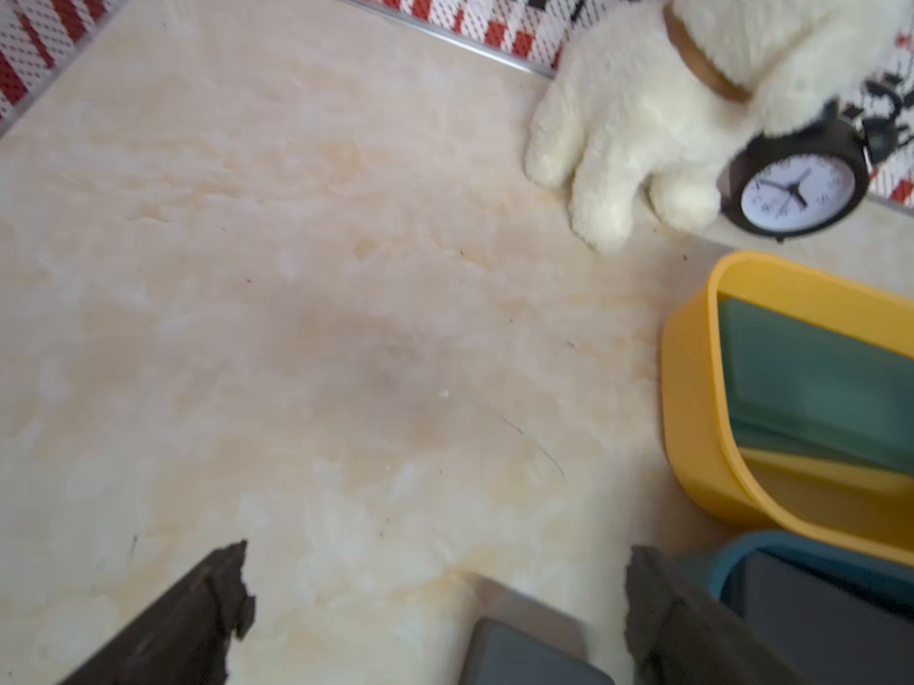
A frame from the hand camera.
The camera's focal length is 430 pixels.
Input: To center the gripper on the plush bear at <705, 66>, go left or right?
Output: right
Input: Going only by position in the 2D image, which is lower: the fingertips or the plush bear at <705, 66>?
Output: the fingertips
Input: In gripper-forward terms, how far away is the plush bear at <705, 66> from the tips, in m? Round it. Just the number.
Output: 0.23
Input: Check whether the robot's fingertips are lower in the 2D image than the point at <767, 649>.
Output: no
